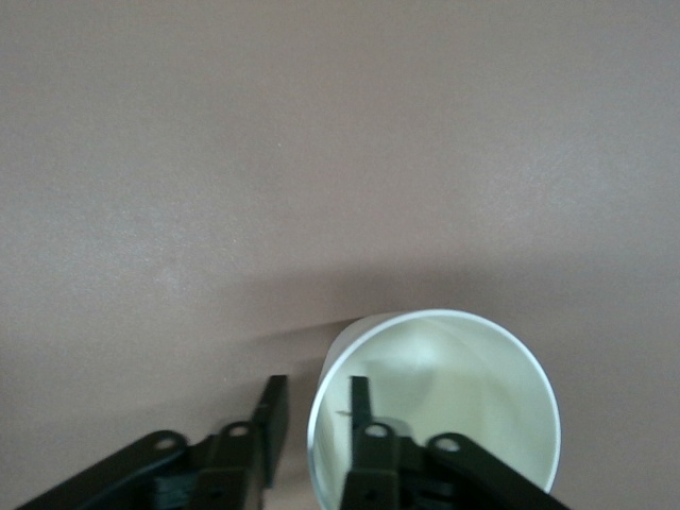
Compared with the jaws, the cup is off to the right.
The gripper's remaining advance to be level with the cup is 3cm.
